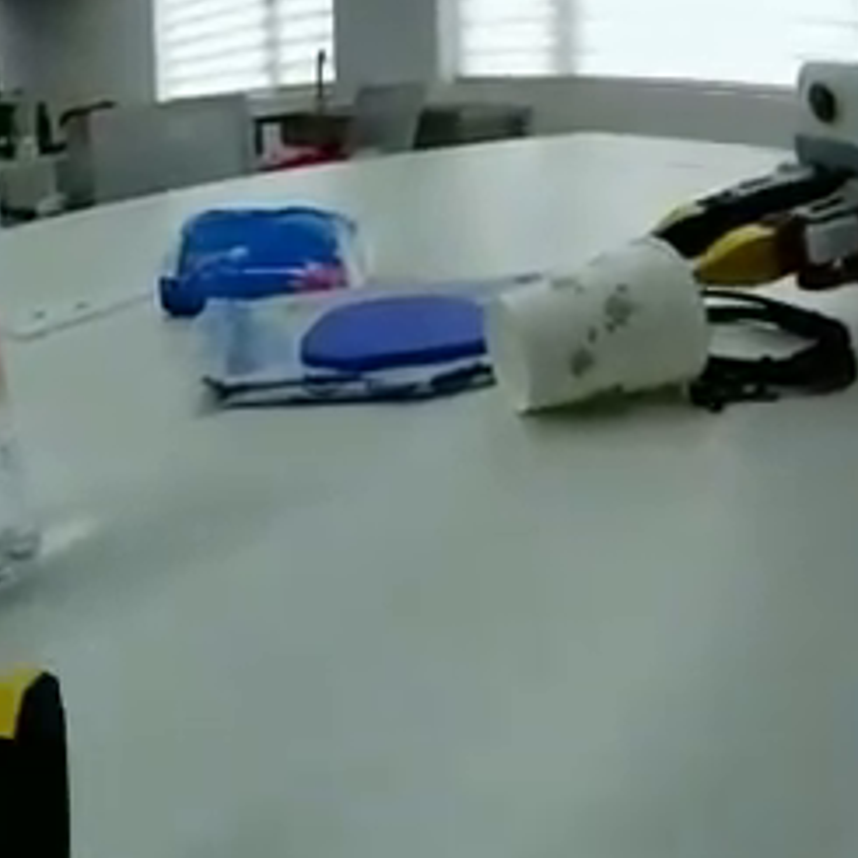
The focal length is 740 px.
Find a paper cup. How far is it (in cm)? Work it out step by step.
Position in the image: (607, 327)
Edges: (584, 268), (607, 392)
Span in the image = √((607 − 584)² + (392 − 268)²) = 126 px
Real span ≈ 5.4 cm
Distance = focal length × real span ÷ span in the image = 740 × 5.4 ÷ 126 = 31.7 cm
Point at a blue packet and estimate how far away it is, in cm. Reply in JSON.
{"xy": [236, 253], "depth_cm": 49.0}
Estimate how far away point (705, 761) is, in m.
0.15
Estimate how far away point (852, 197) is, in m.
0.36
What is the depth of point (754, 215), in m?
0.40
